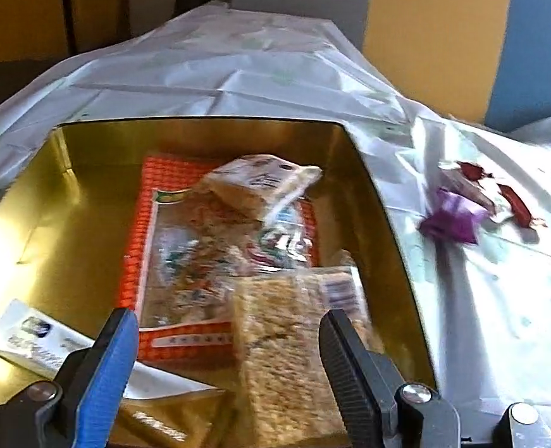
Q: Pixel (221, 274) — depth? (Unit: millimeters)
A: The camera is 243 mm from pixel (221, 274).
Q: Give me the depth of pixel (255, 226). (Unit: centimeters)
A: Depth: 27.5 cm.
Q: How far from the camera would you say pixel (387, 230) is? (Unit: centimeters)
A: 24.7 cm, roughly.
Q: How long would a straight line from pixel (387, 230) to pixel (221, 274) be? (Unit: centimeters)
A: Roughly 11.0 cm in a straight line.
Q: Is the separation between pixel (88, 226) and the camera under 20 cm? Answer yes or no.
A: No
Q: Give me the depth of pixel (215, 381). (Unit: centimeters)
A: Estimated at 20.5 cm.
